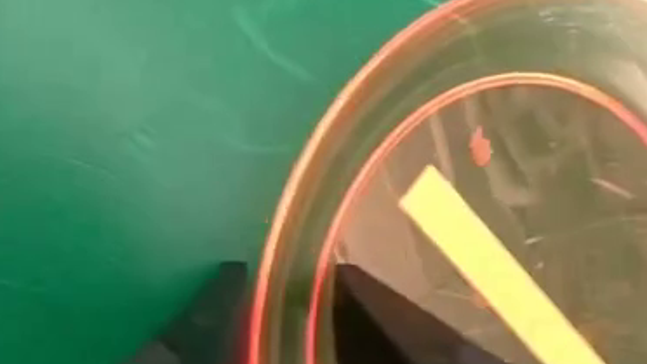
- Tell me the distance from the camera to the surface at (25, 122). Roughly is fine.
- 87 mm
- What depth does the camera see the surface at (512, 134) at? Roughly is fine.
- 124 mm
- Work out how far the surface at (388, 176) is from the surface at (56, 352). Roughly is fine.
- 68 mm
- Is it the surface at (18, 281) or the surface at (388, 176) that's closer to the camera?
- the surface at (18, 281)
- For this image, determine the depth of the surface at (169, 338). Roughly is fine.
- 70 mm
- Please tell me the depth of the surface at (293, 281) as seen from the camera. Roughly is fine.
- 101 mm
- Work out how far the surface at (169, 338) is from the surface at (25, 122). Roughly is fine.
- 45 mm
